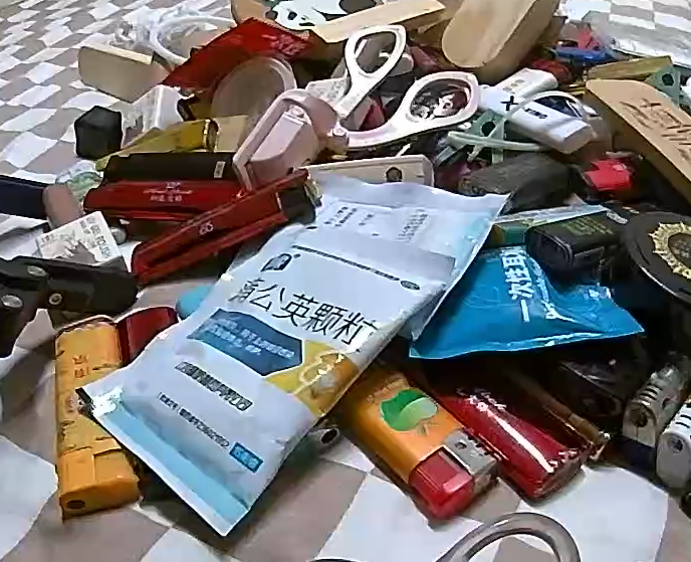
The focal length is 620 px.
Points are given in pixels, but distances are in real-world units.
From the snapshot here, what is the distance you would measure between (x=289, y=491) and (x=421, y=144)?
7.04 inches

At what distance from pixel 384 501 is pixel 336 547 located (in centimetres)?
1.8

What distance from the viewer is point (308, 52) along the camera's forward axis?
1.094 feet

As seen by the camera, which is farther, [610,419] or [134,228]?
[134,228]

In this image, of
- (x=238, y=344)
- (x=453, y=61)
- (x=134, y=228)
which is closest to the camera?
(x=238, y=344)

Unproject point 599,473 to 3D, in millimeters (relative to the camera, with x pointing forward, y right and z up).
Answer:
(154, 71, -48)

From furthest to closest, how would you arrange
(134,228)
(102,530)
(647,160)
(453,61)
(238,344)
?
(453,61) > (134,228) > (647,160) > (238,344) > (102,530)

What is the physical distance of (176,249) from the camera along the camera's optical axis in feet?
0.78

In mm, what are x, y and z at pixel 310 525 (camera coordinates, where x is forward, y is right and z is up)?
(146, -8, -60)

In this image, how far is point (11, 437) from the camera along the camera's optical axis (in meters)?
0.18

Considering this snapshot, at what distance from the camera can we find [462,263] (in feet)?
0.60

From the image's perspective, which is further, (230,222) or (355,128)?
(355,128)

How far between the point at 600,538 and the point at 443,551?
0.135ft

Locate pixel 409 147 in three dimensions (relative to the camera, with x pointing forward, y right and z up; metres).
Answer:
(0.277, 0.030, 0.061)

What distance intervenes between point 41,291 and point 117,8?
0.56m

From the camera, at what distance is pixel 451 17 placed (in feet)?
1.21

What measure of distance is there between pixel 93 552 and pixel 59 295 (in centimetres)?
9.8

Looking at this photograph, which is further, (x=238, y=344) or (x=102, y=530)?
(x=238, y=344)

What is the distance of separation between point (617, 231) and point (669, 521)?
96 millimetres

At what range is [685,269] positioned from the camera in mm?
163

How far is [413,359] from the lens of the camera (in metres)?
0.18

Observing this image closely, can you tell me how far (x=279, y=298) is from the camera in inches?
7.38

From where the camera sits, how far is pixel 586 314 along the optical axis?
0.17 m
